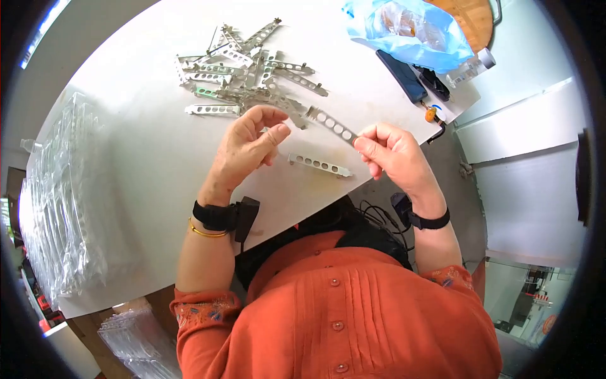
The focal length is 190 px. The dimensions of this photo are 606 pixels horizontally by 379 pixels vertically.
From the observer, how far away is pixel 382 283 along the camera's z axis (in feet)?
0.648

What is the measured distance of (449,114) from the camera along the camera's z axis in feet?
1.290

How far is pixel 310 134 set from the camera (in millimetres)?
350

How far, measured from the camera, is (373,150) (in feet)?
0.813

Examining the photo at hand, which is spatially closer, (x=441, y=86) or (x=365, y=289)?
(x=365, y=289)

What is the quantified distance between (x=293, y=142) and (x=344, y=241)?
0.793 ft

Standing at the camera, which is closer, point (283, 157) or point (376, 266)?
point (376, 266)

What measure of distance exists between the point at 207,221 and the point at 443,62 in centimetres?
63.2

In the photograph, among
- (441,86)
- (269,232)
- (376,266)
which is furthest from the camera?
(441,86)

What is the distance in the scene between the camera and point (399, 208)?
0.304 meters

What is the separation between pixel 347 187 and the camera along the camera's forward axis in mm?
347

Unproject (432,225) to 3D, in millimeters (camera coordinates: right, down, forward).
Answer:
(215, 75, 242)

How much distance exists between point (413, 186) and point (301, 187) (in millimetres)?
183

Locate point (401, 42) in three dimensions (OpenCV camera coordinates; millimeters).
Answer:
(251, -320, 324)

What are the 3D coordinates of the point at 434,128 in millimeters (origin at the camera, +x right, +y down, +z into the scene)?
(347, -124, 382)

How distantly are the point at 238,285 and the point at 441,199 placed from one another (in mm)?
516

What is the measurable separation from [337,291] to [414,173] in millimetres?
180

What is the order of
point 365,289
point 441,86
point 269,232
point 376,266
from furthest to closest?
point 441,86 > point 269,232 > point 376,266 > point 365,289

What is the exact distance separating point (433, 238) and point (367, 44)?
1.506 feet

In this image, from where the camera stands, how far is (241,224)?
289mm

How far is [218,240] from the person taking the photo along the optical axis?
0.855 feet

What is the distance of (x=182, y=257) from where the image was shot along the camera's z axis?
0.794ft
